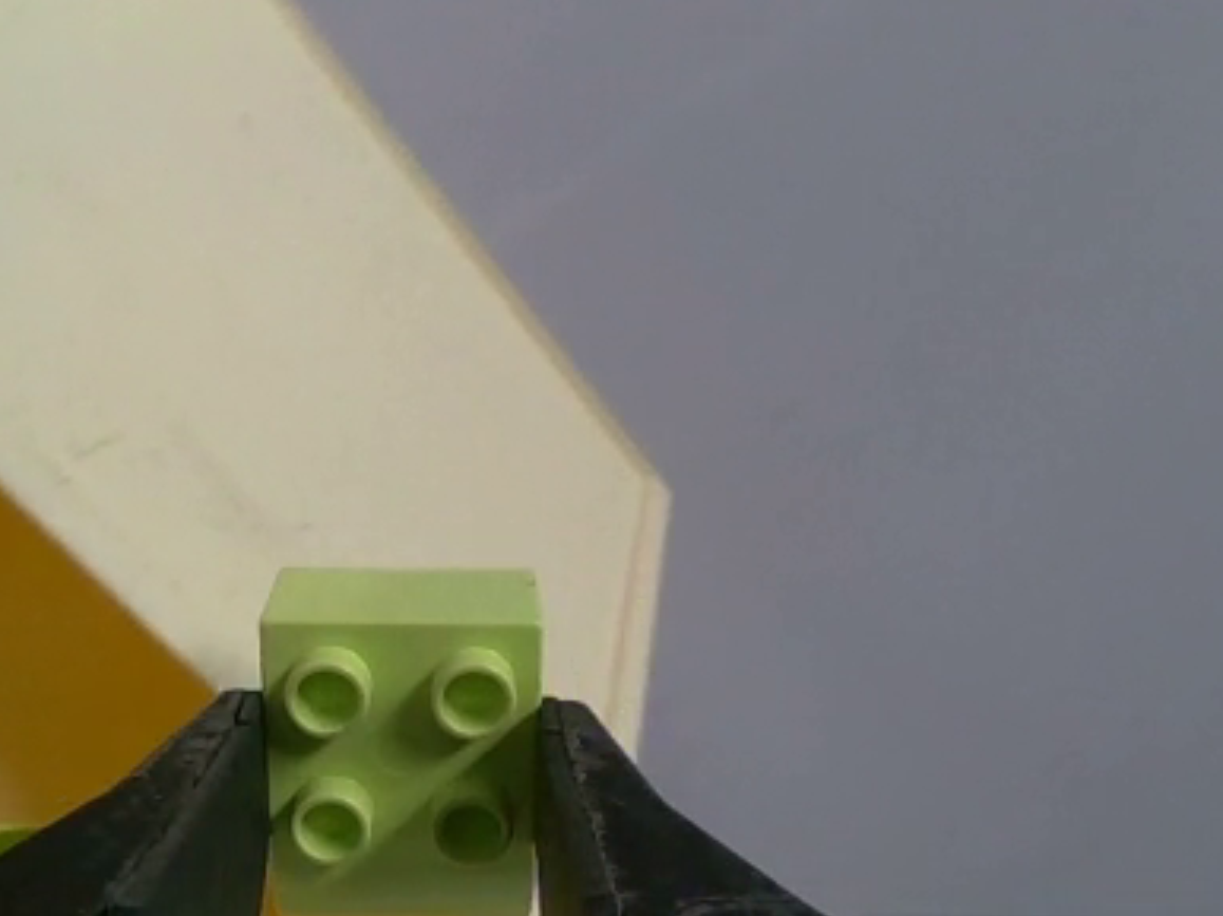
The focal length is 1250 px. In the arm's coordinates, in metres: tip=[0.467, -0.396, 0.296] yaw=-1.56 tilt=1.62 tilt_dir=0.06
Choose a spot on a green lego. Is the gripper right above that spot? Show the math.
Green lego: at (397, 670)
Where the gripper would land: (403, 725)
Gap right in the image: about -0.010 m
Gap up in the image: about -0.002 m
Image right, in the arm's axes = (cos(yaw), sin(yaw)) = (cos(-1.56), sin(-1.56)) = (0.011, -1.000)
Image up, in the arm's axes = (-sin(yaw), cos(yaw)) = (1.000, 0.011)
Move = gap right * image right + gap up * image up = -0.010 * (0.011, -1.000) + (-0.002) * (1.000, 0.011) = (-0.002, 0.010) m
New position = tip + move = (0.467, -0.396) + (-0.002, 0.010) = (0.465, -0.386) m
Length of the move = sqrt((-0.002)^2 + 0.010^2) = 0.010 m
Lined up (within 0.02 m)? 0.010 < 0.02, so yes
